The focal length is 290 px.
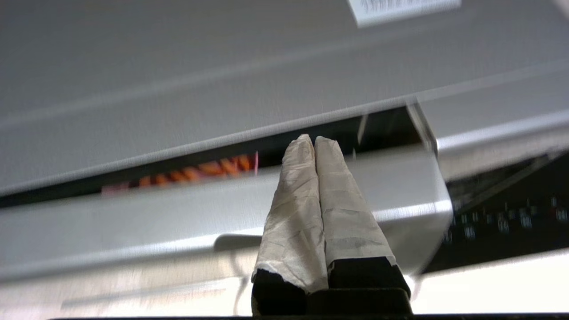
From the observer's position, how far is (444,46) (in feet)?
0.507

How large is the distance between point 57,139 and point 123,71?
5.2cm

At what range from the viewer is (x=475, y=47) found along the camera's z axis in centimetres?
15.2

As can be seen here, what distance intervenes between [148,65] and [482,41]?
7.32 inches

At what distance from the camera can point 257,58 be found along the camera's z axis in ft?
0.531

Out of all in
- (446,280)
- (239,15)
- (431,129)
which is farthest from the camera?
(446,280)

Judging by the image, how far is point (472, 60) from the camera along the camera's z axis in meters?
0.149

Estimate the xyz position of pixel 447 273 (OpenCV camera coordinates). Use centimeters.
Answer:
(20.5, 14.0, 36.5)

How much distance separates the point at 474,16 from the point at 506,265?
338mm

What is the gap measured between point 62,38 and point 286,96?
0.158 m

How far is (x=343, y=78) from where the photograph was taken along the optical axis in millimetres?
151

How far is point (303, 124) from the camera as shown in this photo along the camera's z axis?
14.2cm

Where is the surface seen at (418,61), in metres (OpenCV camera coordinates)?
(0.070, -0.054, 0.152)

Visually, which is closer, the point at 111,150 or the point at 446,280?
the point at 111,150

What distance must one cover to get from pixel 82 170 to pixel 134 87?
53 mm

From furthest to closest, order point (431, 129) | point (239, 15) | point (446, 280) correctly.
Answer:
point (446, 280)
point (239, 15)
point (431, 129)

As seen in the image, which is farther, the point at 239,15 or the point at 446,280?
the point at 446,280

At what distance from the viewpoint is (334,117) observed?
143 millimetres

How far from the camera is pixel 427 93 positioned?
0.473 ft

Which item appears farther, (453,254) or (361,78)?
(453,254)

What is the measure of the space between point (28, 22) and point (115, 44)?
76mm

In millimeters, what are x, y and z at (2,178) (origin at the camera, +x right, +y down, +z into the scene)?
(-142, 8, 144)

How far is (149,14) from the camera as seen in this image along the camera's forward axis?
189 mm
